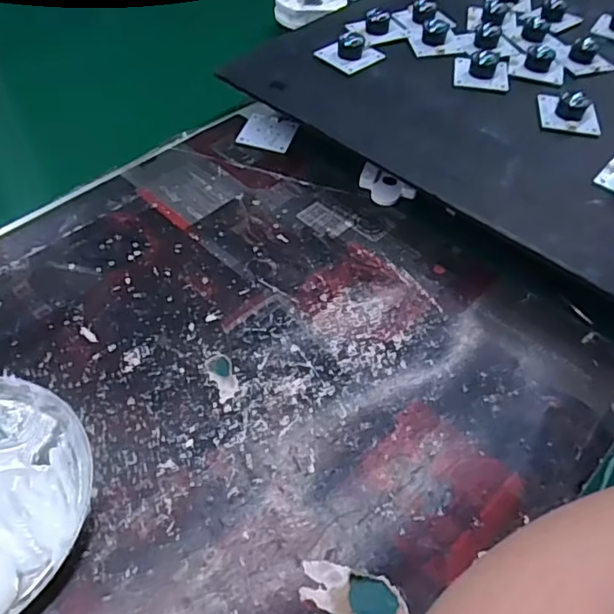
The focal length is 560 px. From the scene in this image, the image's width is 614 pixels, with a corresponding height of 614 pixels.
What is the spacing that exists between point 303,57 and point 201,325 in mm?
263

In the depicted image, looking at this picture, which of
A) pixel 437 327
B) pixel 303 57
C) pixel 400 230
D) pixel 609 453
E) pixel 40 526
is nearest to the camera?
pixel 40 526

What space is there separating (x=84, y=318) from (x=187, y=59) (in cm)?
59.0

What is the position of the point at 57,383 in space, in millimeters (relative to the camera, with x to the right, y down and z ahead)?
(-138, 42, 310)

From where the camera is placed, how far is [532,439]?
299 mm

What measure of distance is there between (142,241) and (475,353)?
0.229 metres

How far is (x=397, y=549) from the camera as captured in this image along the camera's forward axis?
10.31 inches

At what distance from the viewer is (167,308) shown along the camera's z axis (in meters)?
0.346

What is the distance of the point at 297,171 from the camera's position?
17.05 inches

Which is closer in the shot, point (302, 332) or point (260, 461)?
point (260, 461)

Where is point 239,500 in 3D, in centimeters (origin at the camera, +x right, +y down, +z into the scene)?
(-3.3, 9.5, 27.5)

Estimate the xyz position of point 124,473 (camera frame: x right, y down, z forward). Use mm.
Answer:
(-92, 84, 281)

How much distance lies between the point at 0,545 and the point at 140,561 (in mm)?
63

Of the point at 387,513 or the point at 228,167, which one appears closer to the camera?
the point at 387,513

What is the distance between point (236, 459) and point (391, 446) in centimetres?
8.1

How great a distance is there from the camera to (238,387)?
312 mm

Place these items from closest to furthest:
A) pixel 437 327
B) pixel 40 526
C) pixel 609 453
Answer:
pixel 40 526 → pixel 609 453 → pixel 437 327

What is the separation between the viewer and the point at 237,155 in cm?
44.3

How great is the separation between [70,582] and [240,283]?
0.188 metres

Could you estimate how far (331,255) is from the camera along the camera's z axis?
379 millimetres

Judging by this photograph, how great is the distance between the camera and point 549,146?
0.399 m

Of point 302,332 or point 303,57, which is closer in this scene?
point 302,332

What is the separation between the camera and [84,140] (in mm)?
840
